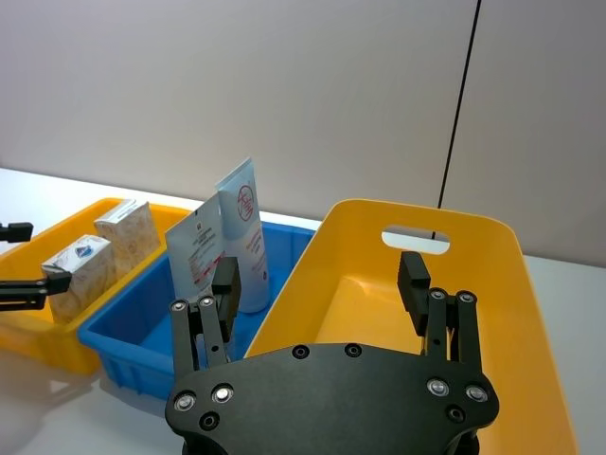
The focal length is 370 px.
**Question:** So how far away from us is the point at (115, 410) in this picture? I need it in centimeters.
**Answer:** 34.9

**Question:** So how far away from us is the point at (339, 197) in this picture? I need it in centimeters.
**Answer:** 61.7

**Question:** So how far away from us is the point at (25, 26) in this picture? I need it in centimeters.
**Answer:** 63.7

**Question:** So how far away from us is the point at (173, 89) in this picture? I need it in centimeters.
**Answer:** 60.1

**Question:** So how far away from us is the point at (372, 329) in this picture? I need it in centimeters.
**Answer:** 40.2

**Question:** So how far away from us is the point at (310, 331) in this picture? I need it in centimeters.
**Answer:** 36.0

